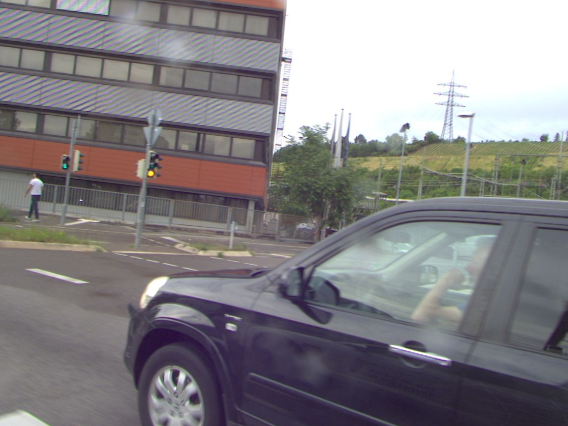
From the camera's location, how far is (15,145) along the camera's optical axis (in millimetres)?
31028

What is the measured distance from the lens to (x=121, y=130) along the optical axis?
31914 mm

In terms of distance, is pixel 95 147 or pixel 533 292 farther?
pixel 95 147

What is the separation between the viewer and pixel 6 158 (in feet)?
102

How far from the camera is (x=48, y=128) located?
3176cm

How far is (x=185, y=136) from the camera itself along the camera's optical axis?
36.1 meters

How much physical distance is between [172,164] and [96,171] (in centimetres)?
492

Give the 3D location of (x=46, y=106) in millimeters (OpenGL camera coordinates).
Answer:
(-15375, 6626, -31221)

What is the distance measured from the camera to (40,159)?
31.1 meters

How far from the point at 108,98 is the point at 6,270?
25117 millimetres

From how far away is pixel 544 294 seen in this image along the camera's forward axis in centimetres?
188

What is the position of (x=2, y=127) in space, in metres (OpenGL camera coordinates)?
(-18.55, 5.46, -31.64)

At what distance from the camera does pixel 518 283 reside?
217 cm

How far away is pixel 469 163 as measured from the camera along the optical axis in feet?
61.2

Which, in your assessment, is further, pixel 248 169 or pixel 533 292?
pixel 248 169

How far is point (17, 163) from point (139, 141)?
309 inches

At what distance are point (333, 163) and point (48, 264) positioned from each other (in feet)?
74.1

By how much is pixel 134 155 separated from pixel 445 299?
30.1 m

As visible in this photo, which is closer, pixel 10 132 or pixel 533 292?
pixel 533 292

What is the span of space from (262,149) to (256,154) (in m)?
2.16

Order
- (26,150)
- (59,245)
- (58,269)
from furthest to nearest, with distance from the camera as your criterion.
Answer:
(26,150), (59,245), (58,269)

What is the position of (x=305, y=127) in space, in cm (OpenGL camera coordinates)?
(139, 556, -3267)

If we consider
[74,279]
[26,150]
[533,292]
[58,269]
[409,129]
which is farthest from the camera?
[409,129]
